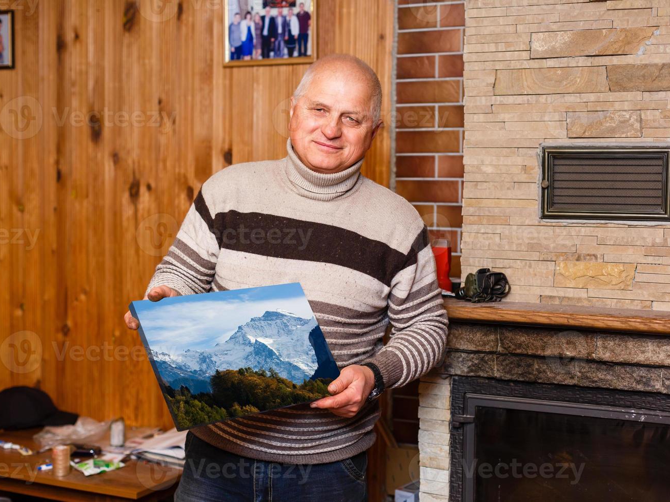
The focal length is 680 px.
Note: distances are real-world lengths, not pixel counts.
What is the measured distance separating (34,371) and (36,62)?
1242 millimetres

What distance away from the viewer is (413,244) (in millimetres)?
1417

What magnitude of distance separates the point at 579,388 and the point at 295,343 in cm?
95

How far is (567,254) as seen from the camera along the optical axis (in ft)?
6.24

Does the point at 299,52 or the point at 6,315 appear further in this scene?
the point at 6,315

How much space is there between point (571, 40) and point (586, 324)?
0.79m

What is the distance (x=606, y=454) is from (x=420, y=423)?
0.50m

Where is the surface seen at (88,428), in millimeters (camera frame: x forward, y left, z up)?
(2603, 948, -684)

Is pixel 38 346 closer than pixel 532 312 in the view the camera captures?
No

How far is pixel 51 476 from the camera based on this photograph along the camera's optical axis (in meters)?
2.17

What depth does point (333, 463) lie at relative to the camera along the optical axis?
137cm

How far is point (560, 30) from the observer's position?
190 cm

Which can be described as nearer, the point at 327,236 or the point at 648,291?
the point at 327,236

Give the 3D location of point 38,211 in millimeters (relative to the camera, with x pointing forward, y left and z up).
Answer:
(2703, 1188, 157)

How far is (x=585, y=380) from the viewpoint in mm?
1801

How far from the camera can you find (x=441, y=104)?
2.24 meters

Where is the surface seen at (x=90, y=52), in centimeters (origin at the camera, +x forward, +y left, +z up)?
(260, 94, 76)

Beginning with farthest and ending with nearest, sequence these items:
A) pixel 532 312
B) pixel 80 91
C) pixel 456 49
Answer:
pixel 80 91
pixel 456 49
pixel 532 312

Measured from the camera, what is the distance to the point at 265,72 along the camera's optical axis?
2.40 m

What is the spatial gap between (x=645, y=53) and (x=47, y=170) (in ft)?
7.09

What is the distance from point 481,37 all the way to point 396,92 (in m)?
0.40

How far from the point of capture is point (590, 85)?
73.9 inches

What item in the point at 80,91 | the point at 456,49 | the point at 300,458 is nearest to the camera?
the point at 300,458
